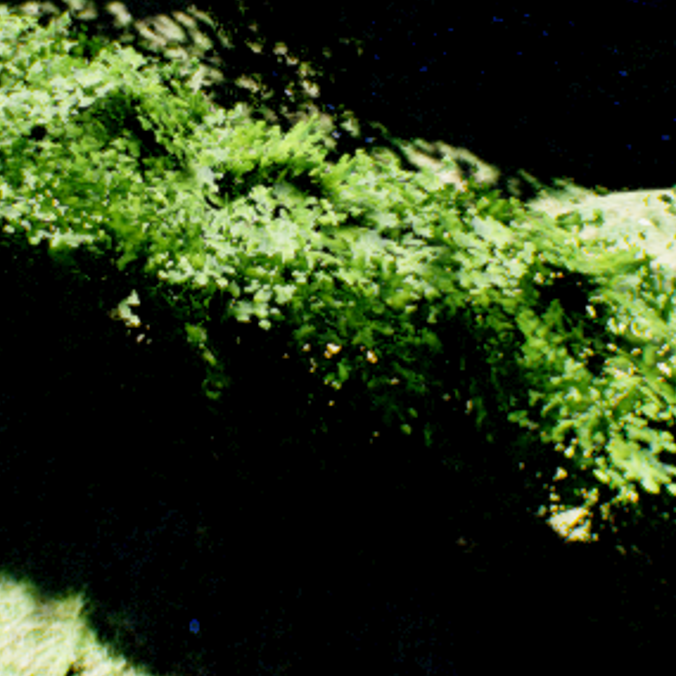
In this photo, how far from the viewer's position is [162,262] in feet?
10.3

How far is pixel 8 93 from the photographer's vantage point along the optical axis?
362 cm

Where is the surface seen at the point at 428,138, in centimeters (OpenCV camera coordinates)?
(81, -188, 695)

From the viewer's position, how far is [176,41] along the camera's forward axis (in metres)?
6.89

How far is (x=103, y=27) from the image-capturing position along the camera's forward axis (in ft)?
22.0

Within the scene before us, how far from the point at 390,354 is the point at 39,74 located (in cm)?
225

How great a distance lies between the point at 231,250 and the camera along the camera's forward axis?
318cm

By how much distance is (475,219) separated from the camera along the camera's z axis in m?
3.62

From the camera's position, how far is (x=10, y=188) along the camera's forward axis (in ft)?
10.5

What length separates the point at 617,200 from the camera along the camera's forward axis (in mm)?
6890

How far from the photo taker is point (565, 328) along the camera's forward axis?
374 cm

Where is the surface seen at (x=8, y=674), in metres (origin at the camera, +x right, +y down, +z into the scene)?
(-1.45, 1.41, 3.46)

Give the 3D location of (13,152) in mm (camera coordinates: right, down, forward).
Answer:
(-1488, -848, 3205)
